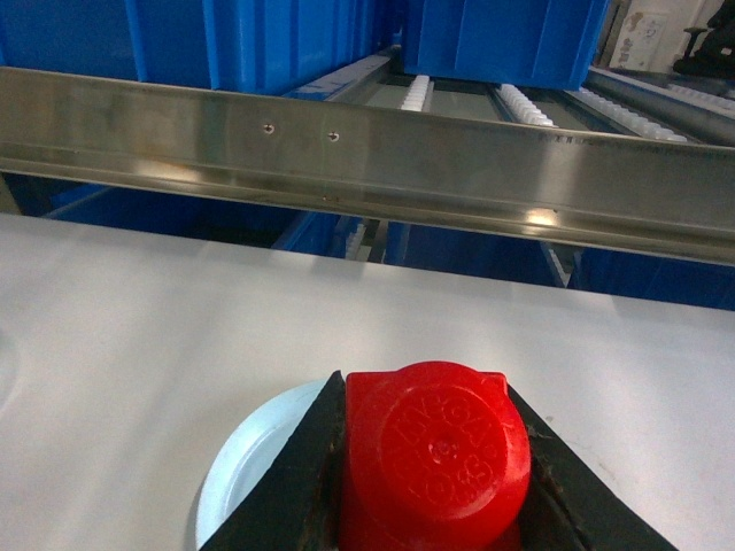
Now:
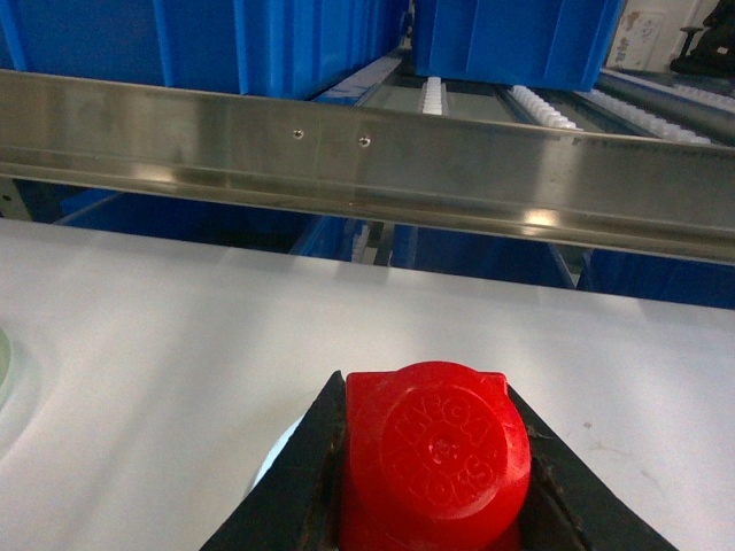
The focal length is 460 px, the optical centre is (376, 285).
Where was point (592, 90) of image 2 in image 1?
[580, 89]
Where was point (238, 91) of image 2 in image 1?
[209, 86]
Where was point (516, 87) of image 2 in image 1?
[504, 86]
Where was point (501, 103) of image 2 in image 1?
[490, 102]
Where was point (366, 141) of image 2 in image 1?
[336, 136]
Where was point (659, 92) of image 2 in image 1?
[648, 91]
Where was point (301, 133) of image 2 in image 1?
[272, 128]
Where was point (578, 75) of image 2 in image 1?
[566, 74]
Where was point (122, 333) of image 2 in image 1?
[98, 323]
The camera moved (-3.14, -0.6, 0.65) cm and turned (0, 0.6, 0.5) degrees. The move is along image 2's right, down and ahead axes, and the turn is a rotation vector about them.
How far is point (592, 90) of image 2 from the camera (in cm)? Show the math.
Match in image 1: (580, 89)
Lens distortion: small
Without the rotation = (580, 89) rotated by (0, -0.6, -0.5) degrees = (573, 88)
Parallax in x = 573 - 592 = -19 px
Pixels from centre = 573 - 376 = 197 px
Depth = (focal length · move right - pixels from centre · move ahead) / parallax = (460 · (-3.14) - 197 · 0.65) / (-19) = (-1444.4 - 128.05) / (-19) = -1572.45 / (-19) = 82.8 cm
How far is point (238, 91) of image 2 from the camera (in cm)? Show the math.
Match in image 1: (209, 86)
Lens distortion: small
Without the rotation = (209, 86) rotated by (0, -0.6, -0.5) degrees = (202, 87)
Parallax in x = 202 - 238 = -36 px
Pixels from centre = 202 - 376 = -174 px
Depth = (focal length · move right - pixels from centre · move ahead) / parallax = (460 · (-3.14) - (-174) · 0.65) / (-36) = (-1444.4 - (-113.1)) / (-36) = -1331.3 / (-36) = 37.0 cm
